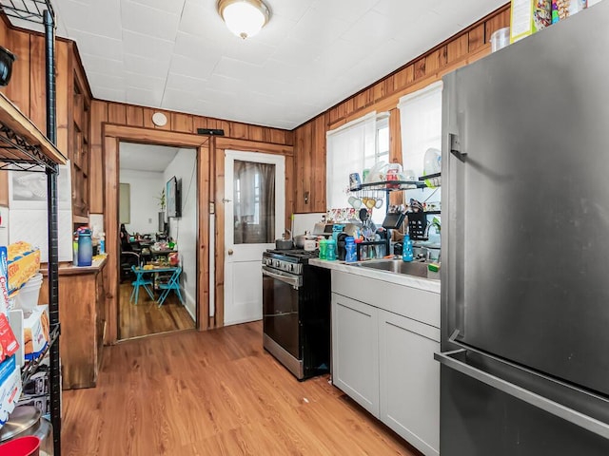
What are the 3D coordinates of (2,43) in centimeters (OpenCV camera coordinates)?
(-191, -117, 205)

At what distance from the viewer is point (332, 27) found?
2057 mm

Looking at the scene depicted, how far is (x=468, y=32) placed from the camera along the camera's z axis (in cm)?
211

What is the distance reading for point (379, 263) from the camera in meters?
2.27

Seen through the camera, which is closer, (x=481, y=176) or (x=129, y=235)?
(x=481, y=176)

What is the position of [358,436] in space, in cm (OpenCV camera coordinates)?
(30, 118, 184)

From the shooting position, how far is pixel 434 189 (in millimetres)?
2320

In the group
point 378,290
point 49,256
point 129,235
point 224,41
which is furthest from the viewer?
point 129,235

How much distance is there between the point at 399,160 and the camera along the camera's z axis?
2.64 meters

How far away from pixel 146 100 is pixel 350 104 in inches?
80.4

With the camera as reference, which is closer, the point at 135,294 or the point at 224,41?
the point at 224,41

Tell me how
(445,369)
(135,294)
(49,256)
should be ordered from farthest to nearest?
(135,294)
(445,369)
(49,256)

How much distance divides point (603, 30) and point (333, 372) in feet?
7.20

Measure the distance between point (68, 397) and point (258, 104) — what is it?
2.95 metres

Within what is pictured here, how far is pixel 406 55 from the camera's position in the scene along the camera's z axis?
2.42 metres

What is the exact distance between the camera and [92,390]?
2348mm

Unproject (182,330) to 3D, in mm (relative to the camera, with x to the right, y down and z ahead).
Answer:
(-1398, 1169, 3711)

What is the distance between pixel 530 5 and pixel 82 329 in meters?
3.10

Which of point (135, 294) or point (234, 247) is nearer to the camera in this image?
point (234, 247)

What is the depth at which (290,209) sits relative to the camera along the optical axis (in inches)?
167

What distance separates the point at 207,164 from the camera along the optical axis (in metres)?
3.76

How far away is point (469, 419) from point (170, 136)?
3.58 meters

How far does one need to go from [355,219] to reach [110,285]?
8.23 ft
